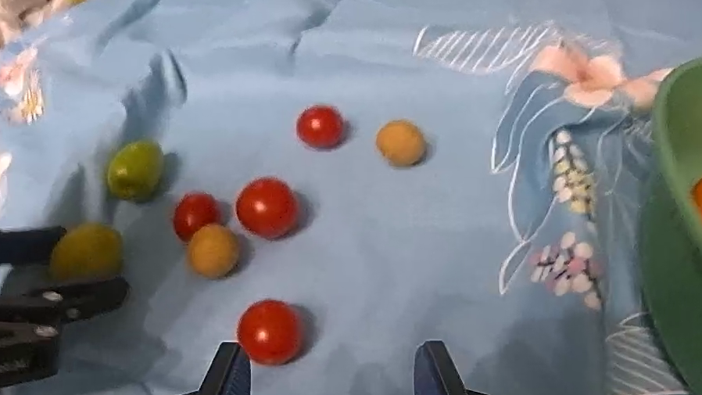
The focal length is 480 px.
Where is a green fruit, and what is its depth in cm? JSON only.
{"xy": [136, 168], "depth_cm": 26.9}
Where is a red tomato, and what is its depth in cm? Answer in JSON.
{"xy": [270, 334], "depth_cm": 19.1}
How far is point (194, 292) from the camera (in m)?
0.23
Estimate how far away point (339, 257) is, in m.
0.24
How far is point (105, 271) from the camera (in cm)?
23.4
